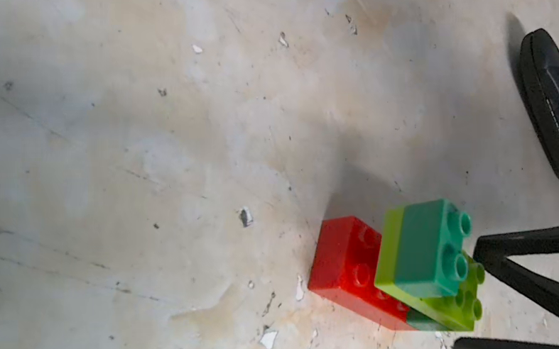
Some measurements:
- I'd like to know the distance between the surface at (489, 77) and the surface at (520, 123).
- around 65 mm
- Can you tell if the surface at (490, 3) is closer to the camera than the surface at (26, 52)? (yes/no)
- no
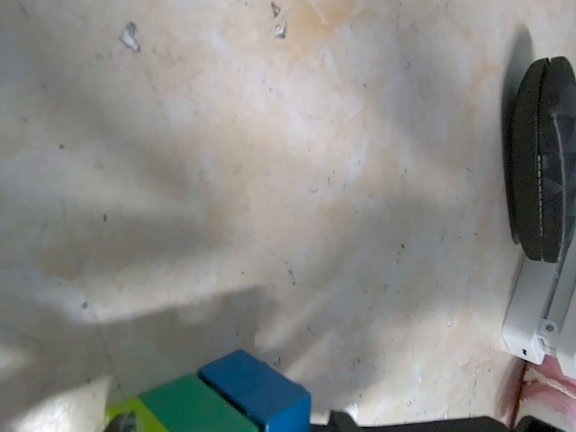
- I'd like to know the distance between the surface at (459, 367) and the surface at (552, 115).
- around 176 mm
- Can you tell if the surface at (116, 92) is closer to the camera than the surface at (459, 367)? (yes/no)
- yes
